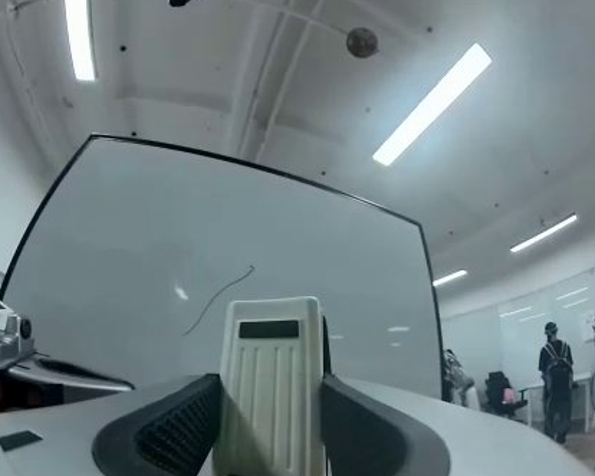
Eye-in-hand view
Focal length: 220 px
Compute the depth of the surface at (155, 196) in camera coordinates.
18.5 in
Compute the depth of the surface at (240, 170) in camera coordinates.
23.6 in
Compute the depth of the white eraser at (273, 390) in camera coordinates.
3.4 in
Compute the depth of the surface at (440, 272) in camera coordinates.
172.0 in
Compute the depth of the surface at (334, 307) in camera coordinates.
20.2 in
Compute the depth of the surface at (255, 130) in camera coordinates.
88.5 in
